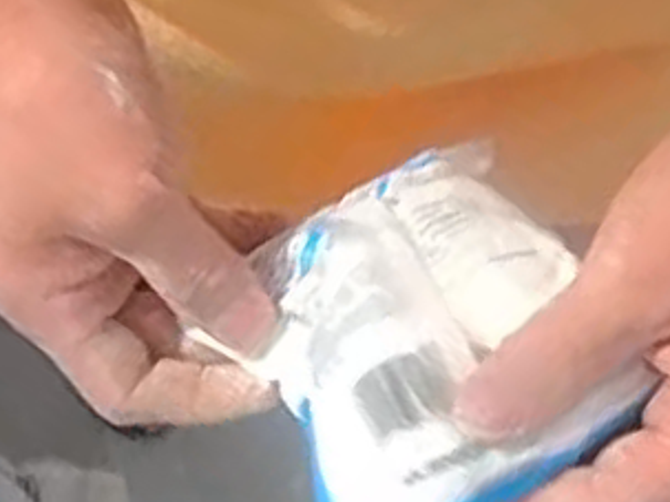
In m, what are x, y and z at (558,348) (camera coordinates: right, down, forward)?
(0.057, 0.025, 0.345)

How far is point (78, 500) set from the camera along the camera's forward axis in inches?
37.70

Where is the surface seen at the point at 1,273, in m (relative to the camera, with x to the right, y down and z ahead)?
(-0.096, 0.006, 0.393)

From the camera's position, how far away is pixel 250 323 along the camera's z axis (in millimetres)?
414

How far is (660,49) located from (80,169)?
1.084 ft

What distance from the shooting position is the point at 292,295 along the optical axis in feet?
1.355

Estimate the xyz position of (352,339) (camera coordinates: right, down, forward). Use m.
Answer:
(0.005, 0.024, 0.369)

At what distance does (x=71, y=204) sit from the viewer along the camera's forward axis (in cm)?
38.2

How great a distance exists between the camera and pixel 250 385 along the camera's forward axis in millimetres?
417

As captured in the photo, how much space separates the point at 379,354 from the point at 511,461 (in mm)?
46

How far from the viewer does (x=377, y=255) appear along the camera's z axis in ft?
1.260

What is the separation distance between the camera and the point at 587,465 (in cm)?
35.8

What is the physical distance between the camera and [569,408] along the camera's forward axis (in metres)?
0.351

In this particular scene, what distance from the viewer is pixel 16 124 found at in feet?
1.254
